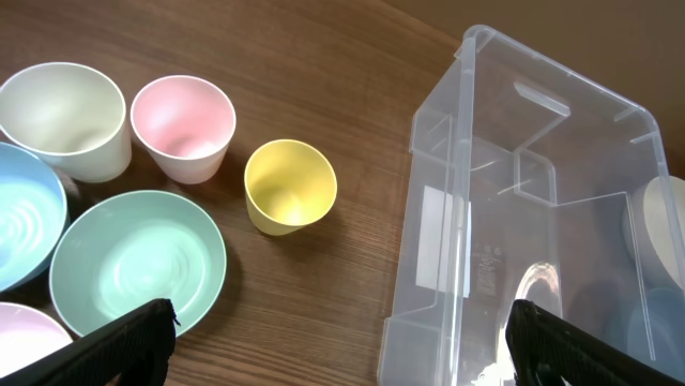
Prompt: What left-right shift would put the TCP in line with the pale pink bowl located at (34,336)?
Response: Looks like 22.8 cm left.

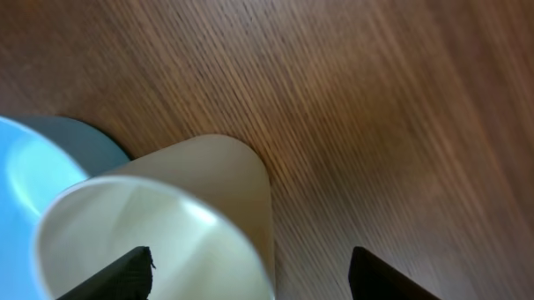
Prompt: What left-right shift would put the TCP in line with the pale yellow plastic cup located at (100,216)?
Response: Looks like 6.0 cm left.

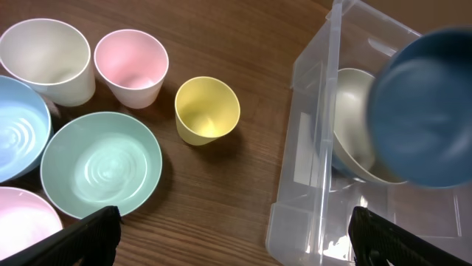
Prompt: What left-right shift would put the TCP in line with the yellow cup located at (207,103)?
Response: Looks like 4.0 cm left.

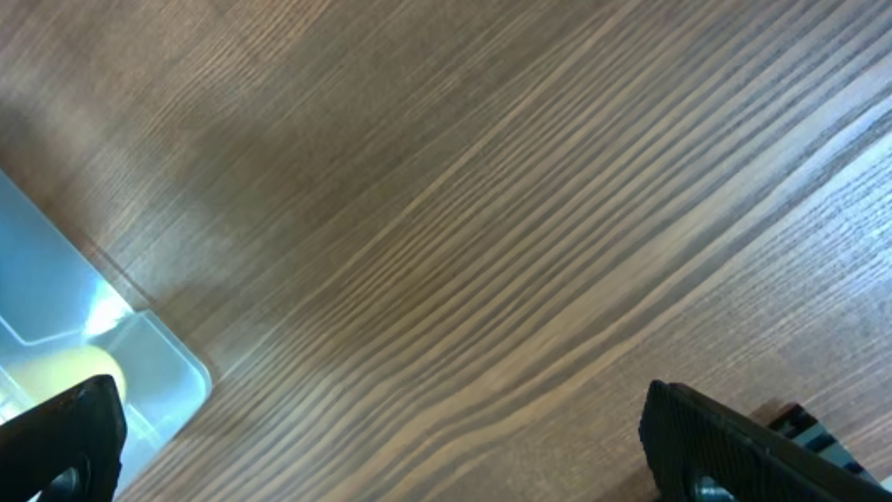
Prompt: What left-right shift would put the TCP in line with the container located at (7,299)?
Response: Looks like 21.7 cm left.

